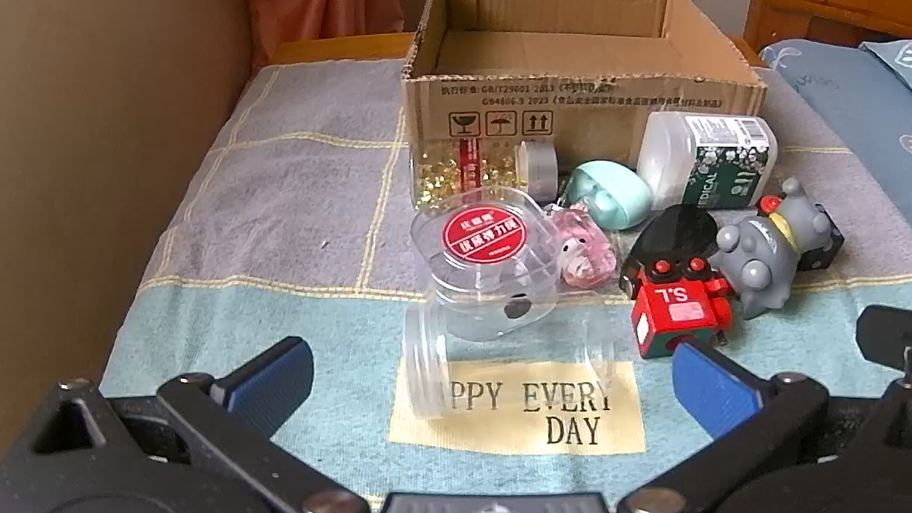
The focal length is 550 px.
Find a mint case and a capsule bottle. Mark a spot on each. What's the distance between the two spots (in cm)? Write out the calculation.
Mint case: at (608, 192), depth ~ 34.4 cm
Capsule bottle: at (470, 166), depth ~ 33.2 cm
Gap across the image ~ 8.8 cm
Depth gap = 34.4 - 33.2 = 1.2 cm
Straight-line distance = sqrt(gap across the image**2 + depth gap**2) = sqrt(8.8**2 + 1.2**2) = 8.9 cm
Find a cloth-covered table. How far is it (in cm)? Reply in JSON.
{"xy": [277, 188], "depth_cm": 37.1}
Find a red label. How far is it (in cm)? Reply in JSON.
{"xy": [484, 234], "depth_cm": 28.9}
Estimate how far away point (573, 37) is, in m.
0.556
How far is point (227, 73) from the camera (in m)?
0.756
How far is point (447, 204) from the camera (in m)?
0.306
